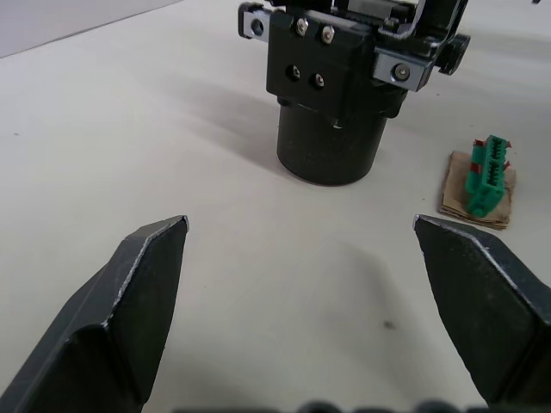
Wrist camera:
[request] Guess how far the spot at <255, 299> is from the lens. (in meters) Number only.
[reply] 0.109
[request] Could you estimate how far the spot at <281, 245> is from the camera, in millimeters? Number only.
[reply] 126
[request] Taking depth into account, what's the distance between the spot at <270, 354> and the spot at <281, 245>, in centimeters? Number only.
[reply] 4.1
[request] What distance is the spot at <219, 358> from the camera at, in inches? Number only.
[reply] 3.7
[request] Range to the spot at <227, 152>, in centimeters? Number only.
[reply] 16.6
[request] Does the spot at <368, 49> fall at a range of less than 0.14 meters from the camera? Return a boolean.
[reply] true
